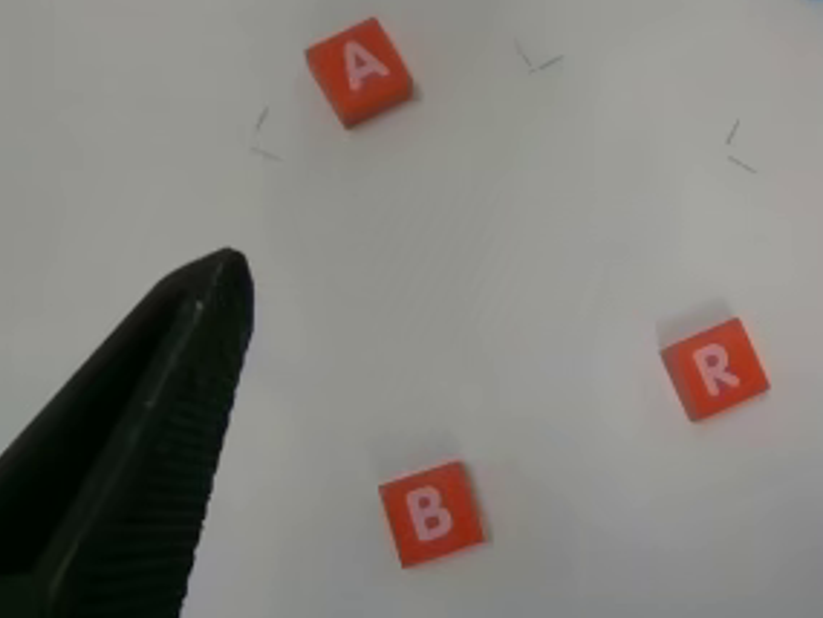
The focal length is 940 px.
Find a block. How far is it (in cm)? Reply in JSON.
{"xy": [362, 76], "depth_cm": 34.3}
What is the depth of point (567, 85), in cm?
37.0
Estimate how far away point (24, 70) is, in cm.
34.2
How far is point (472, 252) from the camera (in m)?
0.353
